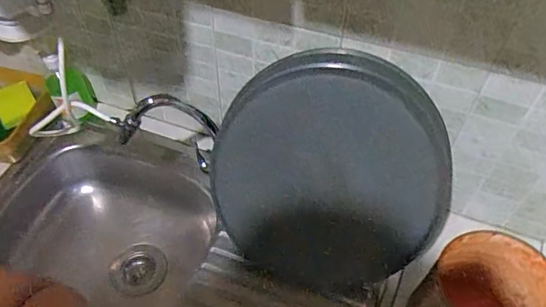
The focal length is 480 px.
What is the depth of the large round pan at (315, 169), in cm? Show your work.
Edge pixels: (208, 168), (452, 168)
Physical span ≈ 38.0 cm
Span in pixels = 452 − 208 = 244 px
Depth = focal length × physical span / span in pixels = 480 × 38.0 / 244 = 74.8 cm
